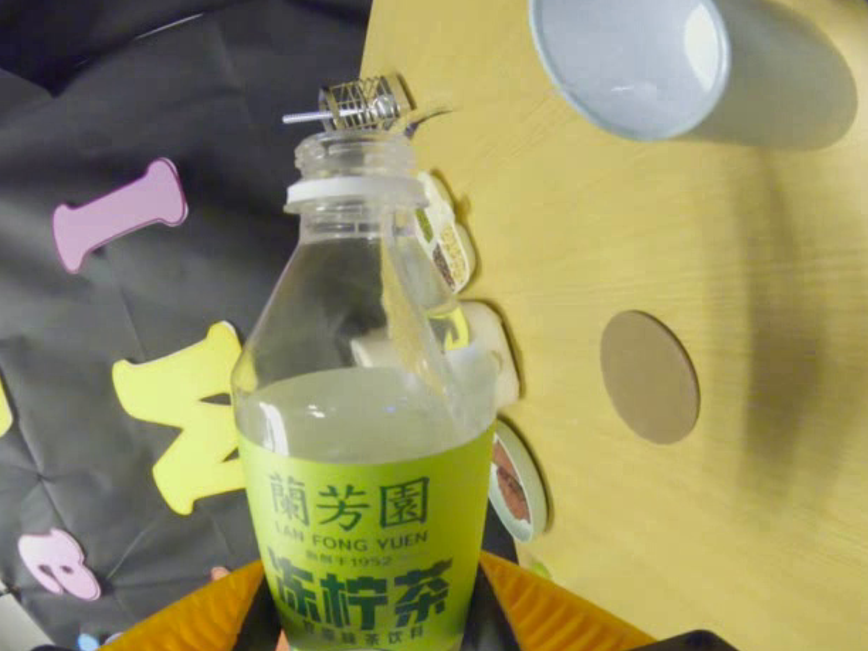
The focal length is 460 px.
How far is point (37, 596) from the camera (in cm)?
83.8
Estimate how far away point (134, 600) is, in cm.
83.8
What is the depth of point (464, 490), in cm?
9.2
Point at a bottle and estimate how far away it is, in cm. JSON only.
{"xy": [365, 409], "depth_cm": 8.4}
